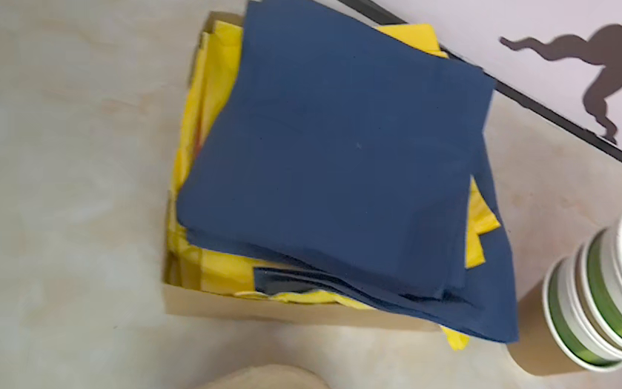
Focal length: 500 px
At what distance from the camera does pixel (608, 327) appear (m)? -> The camera is 0.273 meters from pixel (608, 327).
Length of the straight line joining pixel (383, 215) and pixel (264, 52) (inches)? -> ~5.9 inches
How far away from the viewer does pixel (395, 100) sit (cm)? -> 41.6 centimeters, roughly.
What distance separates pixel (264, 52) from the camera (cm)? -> I'd say 42.4 centimeters.
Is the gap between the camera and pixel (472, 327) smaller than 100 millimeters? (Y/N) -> N
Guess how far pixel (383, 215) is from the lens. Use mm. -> About 381 millimeters from the camera.
